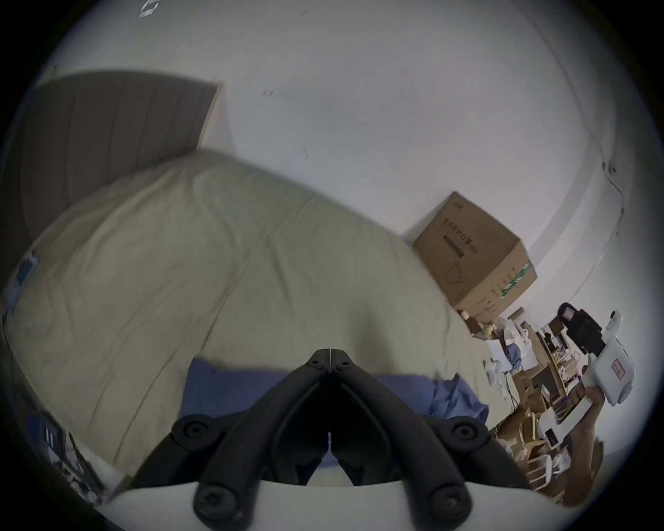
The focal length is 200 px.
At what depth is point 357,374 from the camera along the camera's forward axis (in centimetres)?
7.9

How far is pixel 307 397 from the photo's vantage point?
68mm

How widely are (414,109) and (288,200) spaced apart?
857mm

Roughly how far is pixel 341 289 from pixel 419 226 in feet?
3.350

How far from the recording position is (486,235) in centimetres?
81.1

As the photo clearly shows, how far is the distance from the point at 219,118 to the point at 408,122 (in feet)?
3.363

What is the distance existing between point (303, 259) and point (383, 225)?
881 millimetres

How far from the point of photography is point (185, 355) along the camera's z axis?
0.202 metres

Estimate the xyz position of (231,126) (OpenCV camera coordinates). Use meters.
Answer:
(-0.533, -0.741, 0.777)

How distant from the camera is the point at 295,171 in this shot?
0.987 metres

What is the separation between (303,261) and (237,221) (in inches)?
8.31

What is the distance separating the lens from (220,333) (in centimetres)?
25.7

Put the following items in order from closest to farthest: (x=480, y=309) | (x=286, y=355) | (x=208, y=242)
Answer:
(x=286, y=355) < (x=208, y=242) < (x=480, y=309)

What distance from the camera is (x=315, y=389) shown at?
75 millimetres

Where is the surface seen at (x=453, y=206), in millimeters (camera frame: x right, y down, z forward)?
(789, -394, 1092)

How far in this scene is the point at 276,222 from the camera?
0.577 m

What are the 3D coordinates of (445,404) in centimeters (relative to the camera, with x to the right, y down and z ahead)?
(24.7, 30.2, 31.4)

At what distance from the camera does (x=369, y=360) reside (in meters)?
0.372

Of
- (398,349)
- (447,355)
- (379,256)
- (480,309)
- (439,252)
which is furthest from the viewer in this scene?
(439,252)

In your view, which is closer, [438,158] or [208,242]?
[208,242]

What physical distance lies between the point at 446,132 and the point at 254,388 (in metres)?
1.389

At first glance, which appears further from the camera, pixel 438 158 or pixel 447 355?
pixel 438 158

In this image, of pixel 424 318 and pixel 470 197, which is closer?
pixel 424 318
